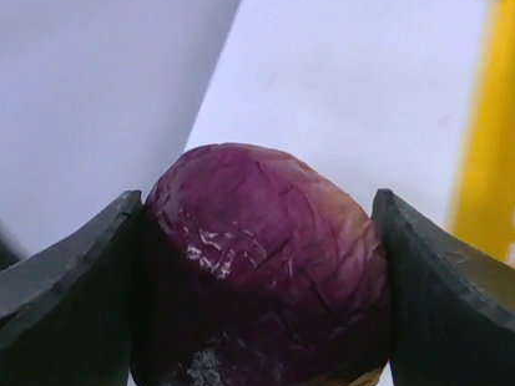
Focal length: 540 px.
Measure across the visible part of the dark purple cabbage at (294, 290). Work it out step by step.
Actual size ≈ 5.2 cm
Opposite edges: (144, 277), (389, 299)
Size in the image = sqrt((389 - 144)^2 + (299 - 277)^2) = 246 px
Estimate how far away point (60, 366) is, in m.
0.081
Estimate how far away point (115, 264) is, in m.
0.108
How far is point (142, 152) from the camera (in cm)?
93.6
